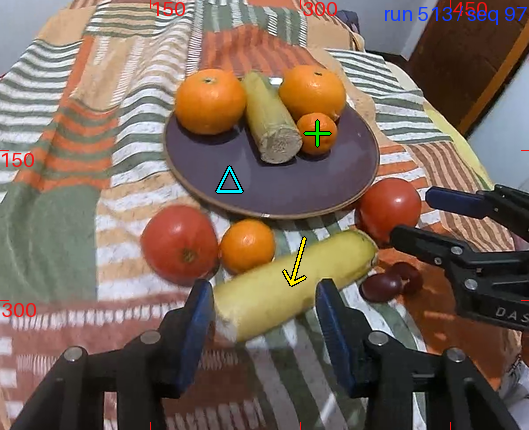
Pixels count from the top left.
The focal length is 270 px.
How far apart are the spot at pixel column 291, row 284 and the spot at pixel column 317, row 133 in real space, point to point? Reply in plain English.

roughly 128 millimeters

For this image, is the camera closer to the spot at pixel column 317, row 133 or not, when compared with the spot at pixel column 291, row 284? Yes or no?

No

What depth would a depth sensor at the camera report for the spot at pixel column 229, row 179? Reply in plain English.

I'd say 206 millimeters.

